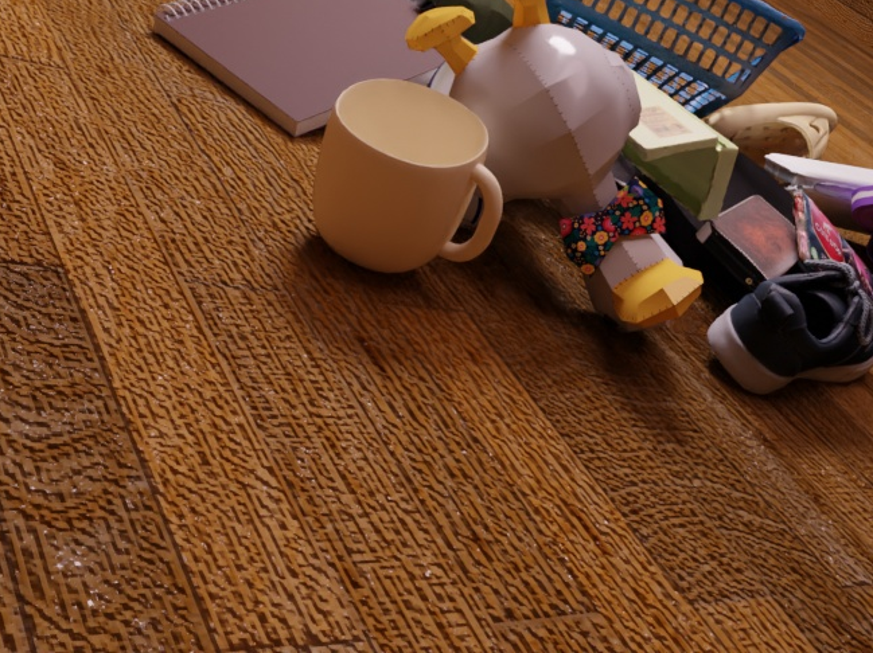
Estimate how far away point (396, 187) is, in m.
0.72
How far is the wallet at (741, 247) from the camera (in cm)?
102.4
